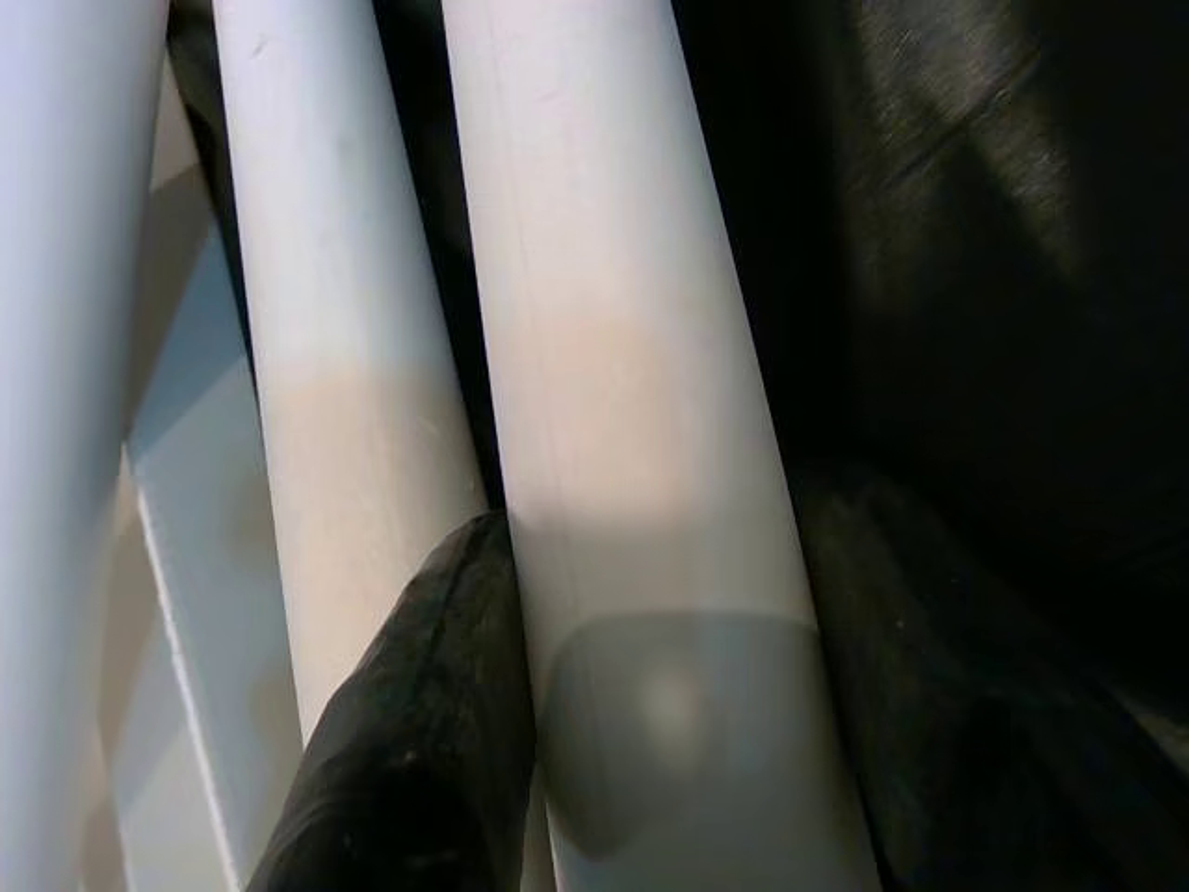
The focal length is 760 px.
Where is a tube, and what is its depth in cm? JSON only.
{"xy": [695, 775], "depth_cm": 7.3}
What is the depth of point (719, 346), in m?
0.086
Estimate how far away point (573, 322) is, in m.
0.086
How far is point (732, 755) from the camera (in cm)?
7.3
